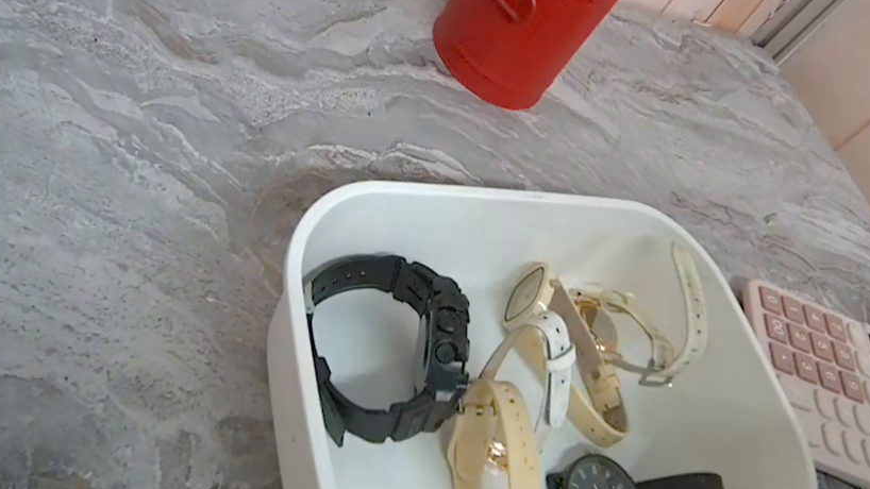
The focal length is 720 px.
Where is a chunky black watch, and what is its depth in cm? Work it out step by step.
Location: (425, 290)
Edge pixels: (385, 254), (396, 440)
Size in pixels = sqrt((396 - 385)^2 + (440 - 254)^2) = 186 px
True size ≈ 7.5 cm
Distance from the camera = focal length * true size / size in pixels = 720 * 7.5 / 186 = 29.0 cm
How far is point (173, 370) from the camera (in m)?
0.279
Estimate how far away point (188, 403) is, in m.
0.275
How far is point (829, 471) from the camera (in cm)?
40.7
